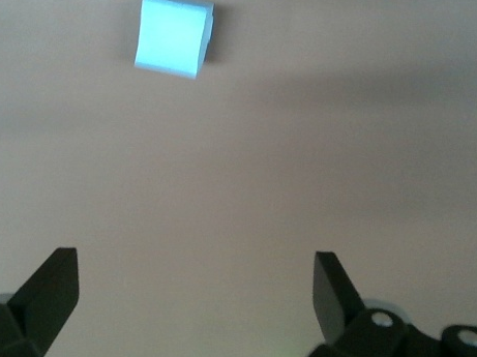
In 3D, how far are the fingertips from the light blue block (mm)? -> 245
